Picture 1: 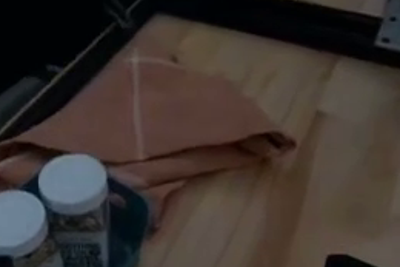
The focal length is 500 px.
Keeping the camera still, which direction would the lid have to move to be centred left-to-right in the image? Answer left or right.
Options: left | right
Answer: right
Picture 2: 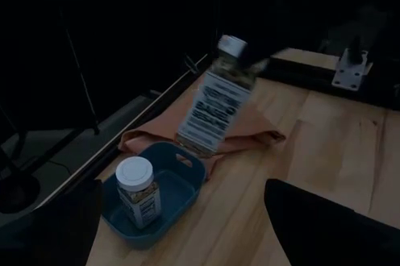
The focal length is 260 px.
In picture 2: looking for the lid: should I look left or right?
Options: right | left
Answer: left
